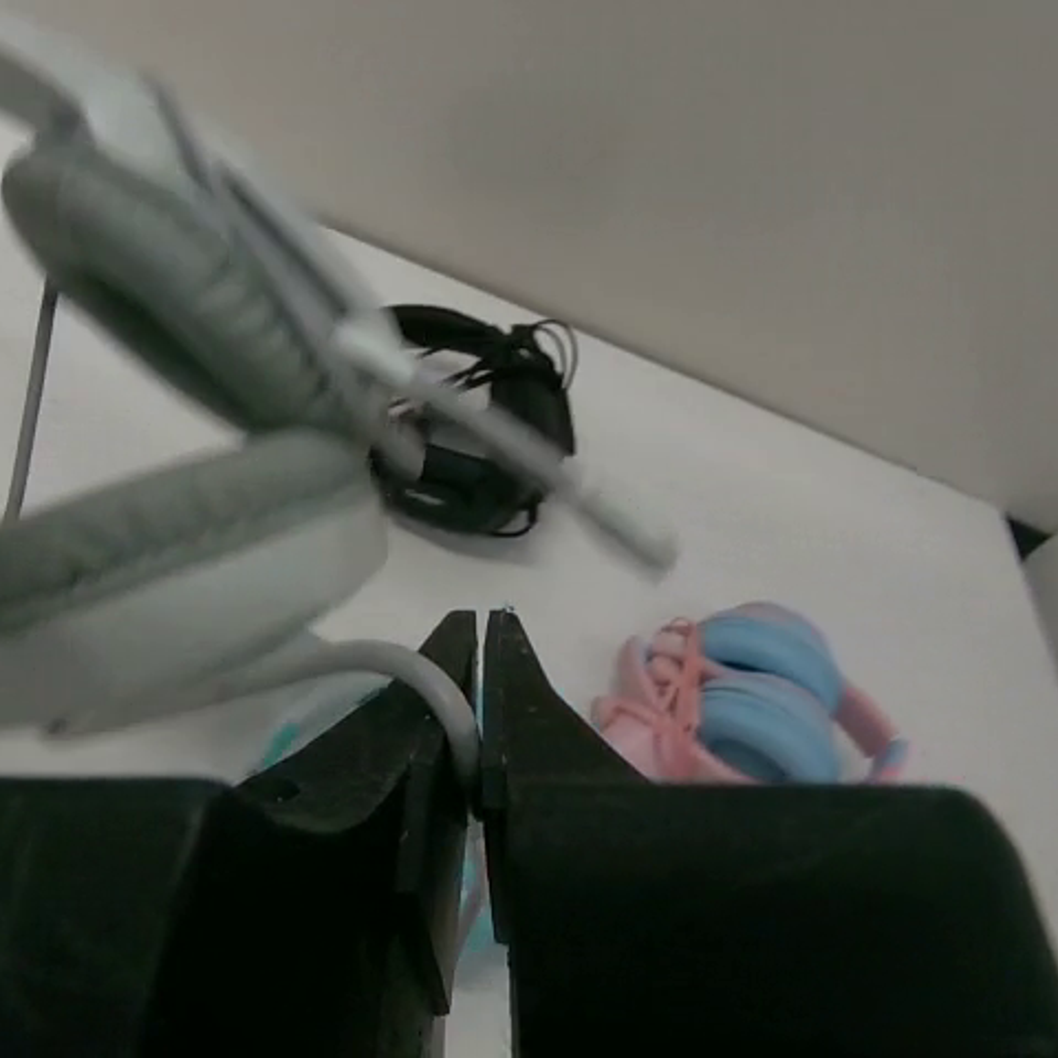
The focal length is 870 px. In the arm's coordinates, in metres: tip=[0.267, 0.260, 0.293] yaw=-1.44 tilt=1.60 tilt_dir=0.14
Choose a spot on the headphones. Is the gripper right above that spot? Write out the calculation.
Headphones: at (737, 695)
Where the gripper would land: (288, 1008)
Offset right in the image ~ 0.197 m
Offset up in the image ~ 0.150 m
Image right, in the arm's axes = (cos(yaw), sin(yaw)) = (cos(-1.44), sin(-1.44)) = (0.130, -0.991)
Image up, in the arm's axes = (-sin(yaw), cos(yaw)) = (0.991, 0.130)
Move = offset right * image right + offset up * image up = 0.197 * (0.130, -0.991) + 0.150 * (0.991, 0.130) = (0.174, -0.176) m
New position = tip + move = (0.267, 0.260) + (0.174, -0.176) = (0.441, 0.084) m
Length of the move = sqrt(0.174**2 + (-0.176)**2) = 0.247 m
Lined up (within 0.02 m)? 0.247 >= 0.02, so no
